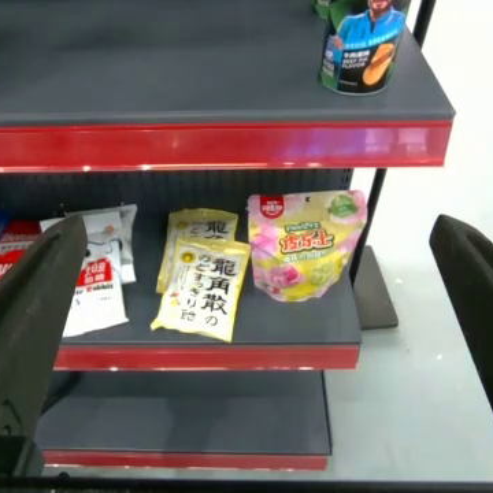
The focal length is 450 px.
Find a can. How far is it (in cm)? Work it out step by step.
Location: (367, 21)
Edges: (324, 39), (396, 50)
Size in the image = √((396 - 324)² + (50 - 39)²) = 73 px
Physical size ≈ 6.2 cm
Depth = focal length · physical size / size in the image = 450 · 6.2 / 73 = 38.2 cm
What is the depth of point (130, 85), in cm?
43.7
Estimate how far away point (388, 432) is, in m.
1.244
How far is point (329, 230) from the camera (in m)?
0.681
